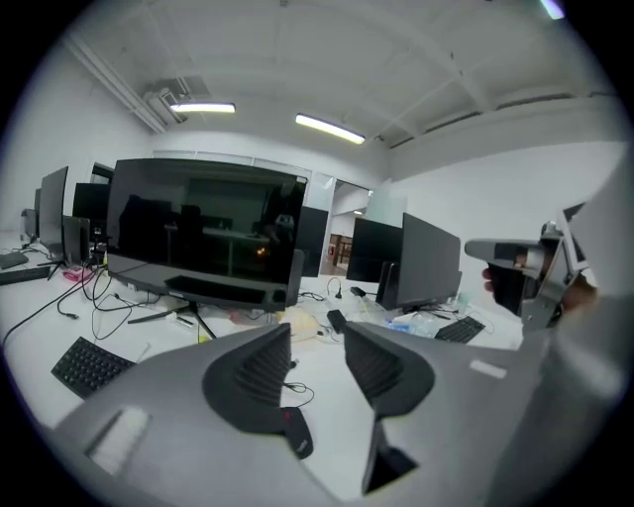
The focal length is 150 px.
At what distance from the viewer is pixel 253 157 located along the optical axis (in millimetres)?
2348

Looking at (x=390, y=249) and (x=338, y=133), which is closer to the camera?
(x=390, y=249)

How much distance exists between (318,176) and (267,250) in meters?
2.815

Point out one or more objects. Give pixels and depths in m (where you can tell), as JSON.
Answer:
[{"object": "large dark monitor", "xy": [203, 233], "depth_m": 0.305}, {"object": "mouse", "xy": [294, 436]}]

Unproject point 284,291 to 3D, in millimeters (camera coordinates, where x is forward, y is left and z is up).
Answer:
(392, 94, -107)

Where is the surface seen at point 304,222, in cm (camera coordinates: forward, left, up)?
(73.8, 7.4, 15.1)

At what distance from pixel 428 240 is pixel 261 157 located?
2929mm

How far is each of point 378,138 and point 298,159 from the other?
1.487 m

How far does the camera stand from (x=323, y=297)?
0.758 metres

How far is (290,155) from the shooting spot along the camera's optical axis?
2.526m

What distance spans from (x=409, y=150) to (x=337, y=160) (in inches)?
61.97

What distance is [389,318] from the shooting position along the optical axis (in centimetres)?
62.4

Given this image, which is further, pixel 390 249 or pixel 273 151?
pixel 273 151

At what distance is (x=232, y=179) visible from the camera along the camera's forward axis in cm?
29.9

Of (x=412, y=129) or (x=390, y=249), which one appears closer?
(x=390, y=249)

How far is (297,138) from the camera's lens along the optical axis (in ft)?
8.168

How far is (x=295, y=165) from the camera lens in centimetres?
258.6

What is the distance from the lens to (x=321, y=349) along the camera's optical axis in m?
0.400
